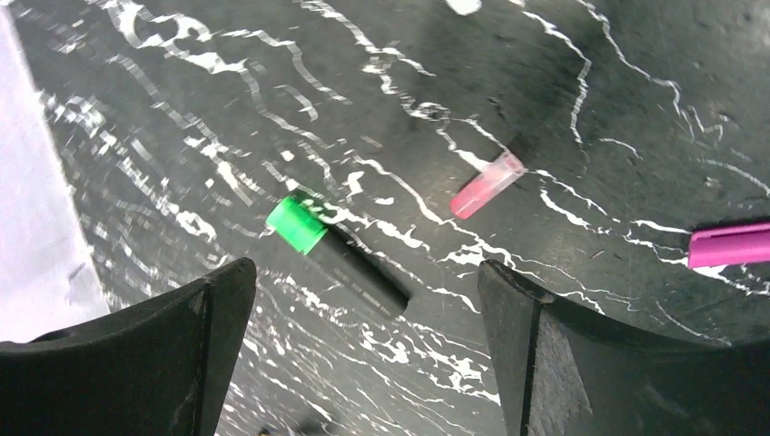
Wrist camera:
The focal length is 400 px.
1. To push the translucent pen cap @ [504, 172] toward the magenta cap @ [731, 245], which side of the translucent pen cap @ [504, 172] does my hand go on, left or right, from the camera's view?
left
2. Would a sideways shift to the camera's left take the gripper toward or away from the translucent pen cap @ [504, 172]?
away from
